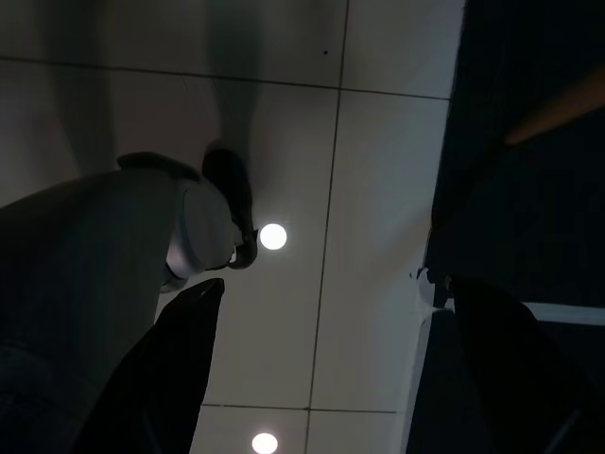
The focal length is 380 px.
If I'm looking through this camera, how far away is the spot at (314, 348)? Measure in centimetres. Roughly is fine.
66 centimetres

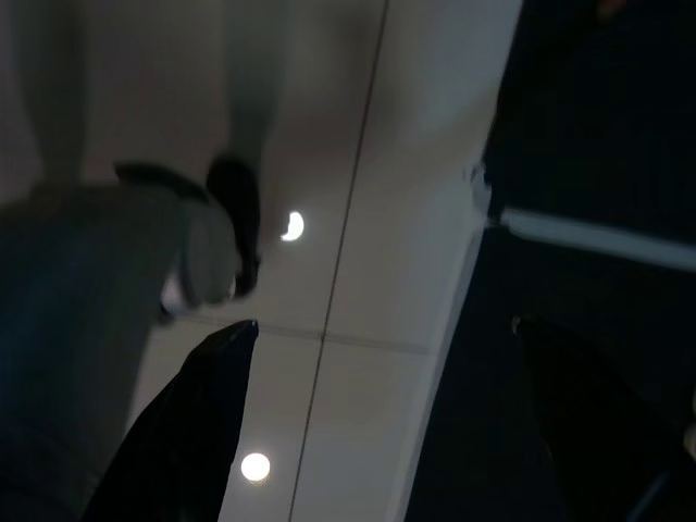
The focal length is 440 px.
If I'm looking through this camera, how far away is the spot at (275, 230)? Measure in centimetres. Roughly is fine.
59 centimetres

